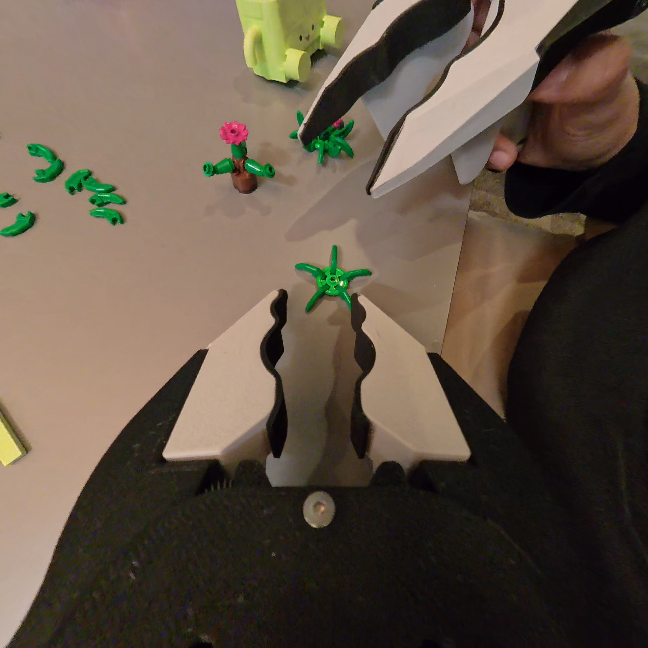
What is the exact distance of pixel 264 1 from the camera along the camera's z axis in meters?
0.166

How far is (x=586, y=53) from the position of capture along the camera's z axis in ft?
0.359

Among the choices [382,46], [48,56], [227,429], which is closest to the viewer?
[227,429]

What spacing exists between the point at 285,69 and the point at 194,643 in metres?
0.273

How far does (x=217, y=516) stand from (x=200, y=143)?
0.221 metres

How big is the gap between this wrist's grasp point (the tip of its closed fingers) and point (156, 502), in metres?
0.115

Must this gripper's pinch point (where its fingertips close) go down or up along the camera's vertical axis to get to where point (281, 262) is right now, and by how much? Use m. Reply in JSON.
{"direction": "up", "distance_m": 0.024}

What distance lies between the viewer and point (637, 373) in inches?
5.09

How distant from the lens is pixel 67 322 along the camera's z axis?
146 mm

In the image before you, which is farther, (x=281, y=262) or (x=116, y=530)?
(x=281, y=262)

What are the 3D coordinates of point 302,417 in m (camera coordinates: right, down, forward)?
(-0.011, 0.050, 0.145)

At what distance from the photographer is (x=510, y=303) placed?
0.179 meters

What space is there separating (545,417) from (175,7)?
1.299 ft

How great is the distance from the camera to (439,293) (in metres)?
0.173

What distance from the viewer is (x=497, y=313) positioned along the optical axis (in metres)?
0.176

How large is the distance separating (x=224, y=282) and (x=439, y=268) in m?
0.137

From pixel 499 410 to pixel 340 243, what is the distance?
142 mm

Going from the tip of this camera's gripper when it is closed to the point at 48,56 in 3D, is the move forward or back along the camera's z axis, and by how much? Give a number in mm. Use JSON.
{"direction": "forward", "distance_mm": 42}

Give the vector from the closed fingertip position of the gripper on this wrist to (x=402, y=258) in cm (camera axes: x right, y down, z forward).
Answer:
(5.1, -2.8, 2.5)

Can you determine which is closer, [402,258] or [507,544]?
[507,544]

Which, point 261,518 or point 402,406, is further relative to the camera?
point 402,406

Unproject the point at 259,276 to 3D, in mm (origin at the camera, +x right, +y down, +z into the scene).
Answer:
(-39, -29, 165)

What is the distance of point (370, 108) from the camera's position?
14.7 cm

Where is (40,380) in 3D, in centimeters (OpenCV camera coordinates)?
(-14.3, 2.9, 13.7)

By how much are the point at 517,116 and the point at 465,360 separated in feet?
0.482

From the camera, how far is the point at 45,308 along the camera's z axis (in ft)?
0.483

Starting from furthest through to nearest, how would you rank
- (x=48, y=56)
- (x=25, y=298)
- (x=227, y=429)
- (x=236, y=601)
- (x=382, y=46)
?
(x=48, y=56)
(x=25, y=298)
(x=382, y=46)
(x=227, y=429)
(x=236, y=601)
